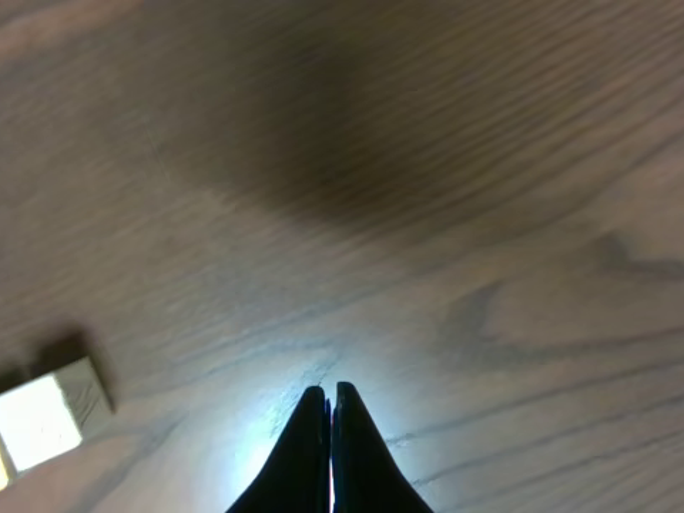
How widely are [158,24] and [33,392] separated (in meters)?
0.168

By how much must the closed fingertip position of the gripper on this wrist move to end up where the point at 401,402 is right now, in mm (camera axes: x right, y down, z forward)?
(31, 32, 117)

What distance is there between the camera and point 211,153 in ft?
0.680

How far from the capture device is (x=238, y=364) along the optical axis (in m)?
0.210

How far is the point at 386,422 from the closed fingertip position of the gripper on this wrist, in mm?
127

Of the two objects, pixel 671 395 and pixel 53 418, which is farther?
pixel 671 395

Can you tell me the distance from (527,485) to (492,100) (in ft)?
0.574

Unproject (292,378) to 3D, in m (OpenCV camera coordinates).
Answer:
(-0.023, 0.056, 0.211)

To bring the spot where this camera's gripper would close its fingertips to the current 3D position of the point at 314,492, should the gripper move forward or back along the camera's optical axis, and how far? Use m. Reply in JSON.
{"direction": "back", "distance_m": 0.034}

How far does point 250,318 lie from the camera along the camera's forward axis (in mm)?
210

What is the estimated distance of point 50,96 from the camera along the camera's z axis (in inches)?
8.09

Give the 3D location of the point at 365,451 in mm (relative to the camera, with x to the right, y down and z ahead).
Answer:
(3, 29, 68)

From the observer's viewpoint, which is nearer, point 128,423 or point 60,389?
point 60,389

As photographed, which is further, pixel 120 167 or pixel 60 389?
pixel 120 167

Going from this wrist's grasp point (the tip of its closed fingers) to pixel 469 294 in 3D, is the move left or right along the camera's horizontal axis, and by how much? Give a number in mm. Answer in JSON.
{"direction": "right", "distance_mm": 61}

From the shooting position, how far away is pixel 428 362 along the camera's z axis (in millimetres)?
211

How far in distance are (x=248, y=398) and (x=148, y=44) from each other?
168mm

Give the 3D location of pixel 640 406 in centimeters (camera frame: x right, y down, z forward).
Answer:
(13.4, 6.8, 21.3)

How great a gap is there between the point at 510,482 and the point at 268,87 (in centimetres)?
21.1

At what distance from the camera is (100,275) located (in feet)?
0.683

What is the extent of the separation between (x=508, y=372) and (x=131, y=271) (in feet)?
0.583

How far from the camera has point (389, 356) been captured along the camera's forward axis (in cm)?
21.1

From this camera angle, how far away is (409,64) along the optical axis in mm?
207

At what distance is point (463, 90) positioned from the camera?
208 millimetres

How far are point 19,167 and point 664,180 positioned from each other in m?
0.293
